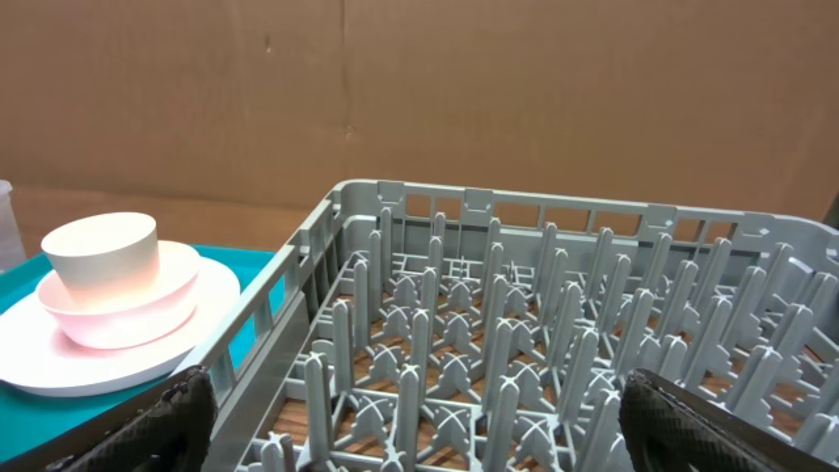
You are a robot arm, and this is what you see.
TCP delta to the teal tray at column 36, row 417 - Left: 26.2 centimetres, down: 16.5 centimetres, forward: 13.8 centimetres
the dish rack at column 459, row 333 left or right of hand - Right
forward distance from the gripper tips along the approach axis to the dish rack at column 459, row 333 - 22.4 centimetres
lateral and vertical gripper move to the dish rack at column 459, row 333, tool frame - Right: 3.6 centimetres, down: 15.7 centimetres
